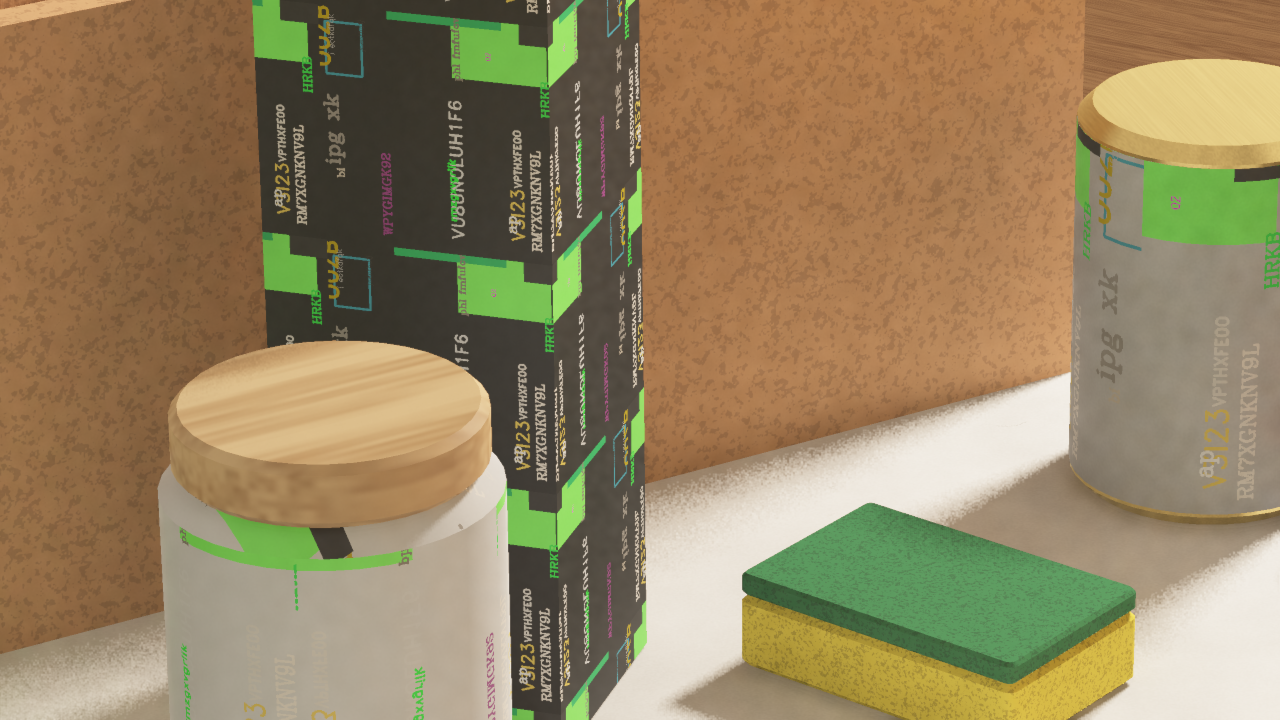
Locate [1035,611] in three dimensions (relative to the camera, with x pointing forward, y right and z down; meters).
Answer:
(1.288, 0.099, 0.063)

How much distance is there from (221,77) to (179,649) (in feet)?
0.725

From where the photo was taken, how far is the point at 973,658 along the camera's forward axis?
1.267 m

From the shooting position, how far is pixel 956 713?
4.190 ft

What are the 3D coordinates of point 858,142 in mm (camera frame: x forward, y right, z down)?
(1421, 60, -60)

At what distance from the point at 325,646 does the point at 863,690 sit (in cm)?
22.4

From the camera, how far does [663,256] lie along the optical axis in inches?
55.08

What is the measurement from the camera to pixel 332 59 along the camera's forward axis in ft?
3.994

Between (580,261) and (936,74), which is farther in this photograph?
(936,74)

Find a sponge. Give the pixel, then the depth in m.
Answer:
(936, 622), 1.283 m

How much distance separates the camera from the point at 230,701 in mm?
1122

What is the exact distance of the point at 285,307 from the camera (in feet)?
4.094

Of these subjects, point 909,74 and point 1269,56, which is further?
point 1269,56

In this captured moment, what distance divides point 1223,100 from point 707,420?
0.169 metres

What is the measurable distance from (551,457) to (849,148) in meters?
0.212

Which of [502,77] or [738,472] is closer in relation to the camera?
[502,77]

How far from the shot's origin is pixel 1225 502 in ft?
4.551

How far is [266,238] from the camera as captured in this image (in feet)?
4.075
